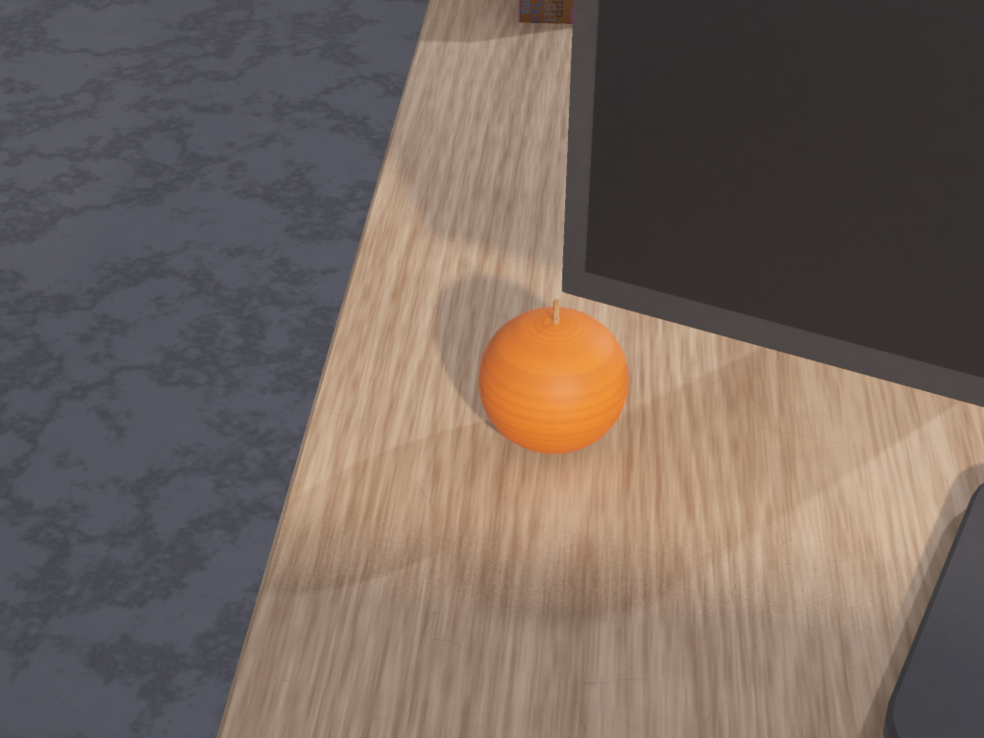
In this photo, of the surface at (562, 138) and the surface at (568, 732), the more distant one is the surface at (562, 138).
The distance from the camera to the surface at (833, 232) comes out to 523 mm.
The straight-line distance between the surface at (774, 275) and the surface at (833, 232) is 27 mm.
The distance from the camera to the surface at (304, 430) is 1920 mm.
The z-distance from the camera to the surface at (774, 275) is 542 mm.
